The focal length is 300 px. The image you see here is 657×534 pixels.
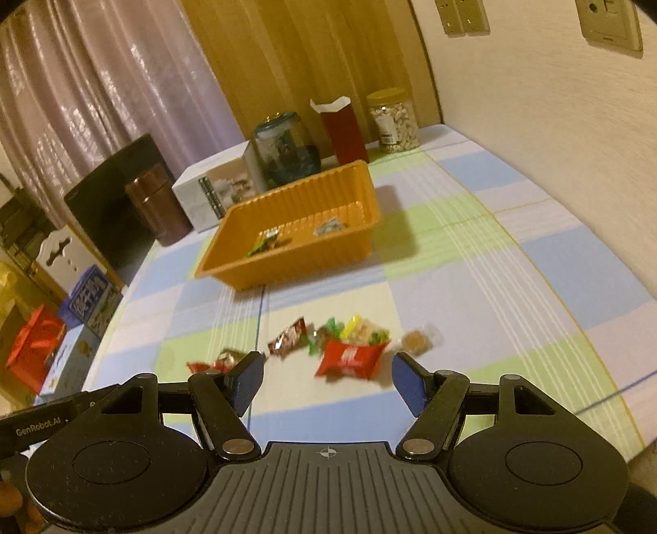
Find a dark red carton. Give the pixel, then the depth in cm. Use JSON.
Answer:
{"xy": [343, 134], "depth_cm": 57.8}

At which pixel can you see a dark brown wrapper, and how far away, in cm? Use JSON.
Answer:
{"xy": [288, 337], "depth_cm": 33.1}

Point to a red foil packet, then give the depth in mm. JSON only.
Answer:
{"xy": [349, 358], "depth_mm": 273}

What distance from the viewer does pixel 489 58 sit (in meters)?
0.354

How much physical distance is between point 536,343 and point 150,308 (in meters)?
0.603

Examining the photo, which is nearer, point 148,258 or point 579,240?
point 579,240

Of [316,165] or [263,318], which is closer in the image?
[263,318]

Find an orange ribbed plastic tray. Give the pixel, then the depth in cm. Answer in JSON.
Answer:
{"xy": [246, 269], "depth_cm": 40.8}

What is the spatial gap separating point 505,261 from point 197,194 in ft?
1.967

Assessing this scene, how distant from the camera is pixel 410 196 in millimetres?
483

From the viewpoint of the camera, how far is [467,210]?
0.407 m

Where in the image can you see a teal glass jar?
(287,148)

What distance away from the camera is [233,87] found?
1.956 feet

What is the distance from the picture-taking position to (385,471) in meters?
0.050

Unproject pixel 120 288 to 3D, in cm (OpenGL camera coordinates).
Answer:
(-78.8, -1.2, -98.3)

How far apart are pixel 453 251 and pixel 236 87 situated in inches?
24.19

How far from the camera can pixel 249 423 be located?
0.935ft

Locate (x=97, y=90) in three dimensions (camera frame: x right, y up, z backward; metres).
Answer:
(-1.250, 1.058, -1.055)

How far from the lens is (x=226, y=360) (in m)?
0.324

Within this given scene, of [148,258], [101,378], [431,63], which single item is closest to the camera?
[101,378]

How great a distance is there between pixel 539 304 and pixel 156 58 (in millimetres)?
1778

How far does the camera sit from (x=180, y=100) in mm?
1247
